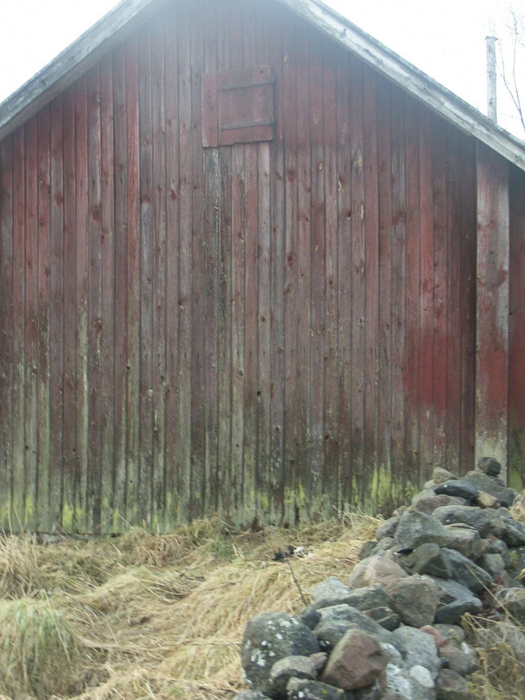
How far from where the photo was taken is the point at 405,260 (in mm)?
6318

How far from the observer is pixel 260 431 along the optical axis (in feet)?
21.5

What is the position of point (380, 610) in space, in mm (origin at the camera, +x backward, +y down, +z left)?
(-3320, 1054, -476)

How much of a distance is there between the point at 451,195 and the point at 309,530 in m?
2.78

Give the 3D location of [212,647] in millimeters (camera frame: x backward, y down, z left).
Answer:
(-4048, 1482, 250)

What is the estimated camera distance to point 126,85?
6781 millimetres

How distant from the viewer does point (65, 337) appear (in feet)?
22.6

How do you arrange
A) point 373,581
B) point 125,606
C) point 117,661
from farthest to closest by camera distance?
point 125,606
point 117,661
point 373,581

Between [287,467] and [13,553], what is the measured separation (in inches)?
86.2

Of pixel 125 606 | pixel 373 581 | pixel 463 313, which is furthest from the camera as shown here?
pixel 463 313

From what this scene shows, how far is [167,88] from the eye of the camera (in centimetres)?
673

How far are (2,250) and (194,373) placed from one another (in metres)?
2.04

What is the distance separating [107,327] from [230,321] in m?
1.07

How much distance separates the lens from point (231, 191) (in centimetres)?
660

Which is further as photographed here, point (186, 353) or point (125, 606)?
point (186, 353)

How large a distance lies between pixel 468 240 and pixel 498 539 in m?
2.51

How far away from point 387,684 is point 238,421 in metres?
3.91

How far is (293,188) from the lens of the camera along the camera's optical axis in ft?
21.3

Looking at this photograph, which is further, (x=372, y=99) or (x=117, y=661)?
(x=372, y=99)

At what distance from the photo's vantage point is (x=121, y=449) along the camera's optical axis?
6.80 metres

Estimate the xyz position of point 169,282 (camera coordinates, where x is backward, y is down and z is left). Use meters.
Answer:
(-6.73, -0.57, 0.77)

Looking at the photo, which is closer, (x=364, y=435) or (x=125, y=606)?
(x=125, y=606)

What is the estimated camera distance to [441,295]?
6259 millimetres
